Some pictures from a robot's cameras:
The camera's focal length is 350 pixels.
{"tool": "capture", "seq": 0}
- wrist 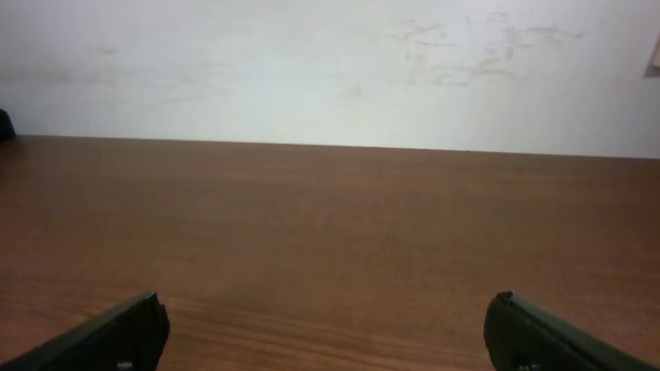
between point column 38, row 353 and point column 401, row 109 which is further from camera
Point column 401, row 109 is the more distant one.
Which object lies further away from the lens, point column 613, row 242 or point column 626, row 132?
Point column 626, row 132 is further.
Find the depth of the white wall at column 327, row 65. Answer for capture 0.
Around 22.5 inches.
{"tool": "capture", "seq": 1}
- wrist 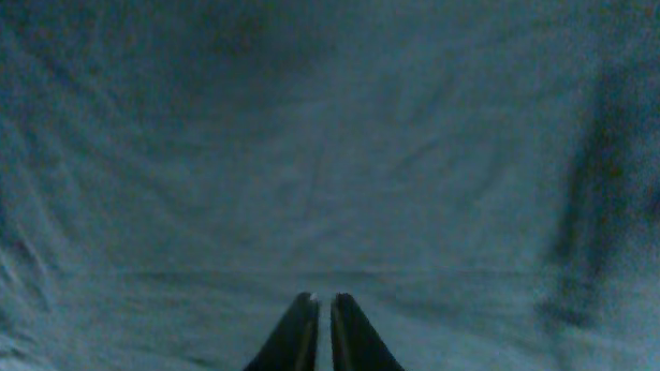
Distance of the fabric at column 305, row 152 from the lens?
7.6 inches, roughly.
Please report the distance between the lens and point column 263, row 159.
Close to 7.9 inches.
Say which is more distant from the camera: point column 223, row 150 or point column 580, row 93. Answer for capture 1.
Point column 223, row 150 is the farther one.
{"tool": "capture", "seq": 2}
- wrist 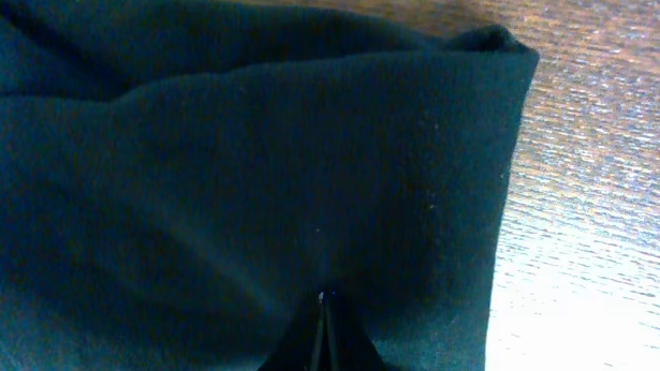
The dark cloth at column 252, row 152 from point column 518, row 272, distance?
3.1 inches
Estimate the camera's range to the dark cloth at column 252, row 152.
It's 3.5 inches away.
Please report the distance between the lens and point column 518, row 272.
3.8 inches.
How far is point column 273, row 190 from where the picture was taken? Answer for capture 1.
It's 8.0 inches away.
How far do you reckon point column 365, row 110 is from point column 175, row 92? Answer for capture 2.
The distance is about 2.0 inches.
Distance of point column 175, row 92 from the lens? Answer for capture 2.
Around 3.5 inches.
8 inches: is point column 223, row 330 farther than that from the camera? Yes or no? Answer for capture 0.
yes
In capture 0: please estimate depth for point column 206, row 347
Roughly 11.1 inches.
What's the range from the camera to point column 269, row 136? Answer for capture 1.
Somewhere near 7.7 inches.
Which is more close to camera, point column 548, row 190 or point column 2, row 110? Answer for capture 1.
Point column 548, row 190 is nearer the lens.
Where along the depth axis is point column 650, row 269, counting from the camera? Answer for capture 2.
Around 3.5 inches.
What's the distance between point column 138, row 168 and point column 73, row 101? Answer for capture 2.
Close to 1.1 inches.
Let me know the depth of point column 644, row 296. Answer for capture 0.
Its depth is about 12.4 inches.
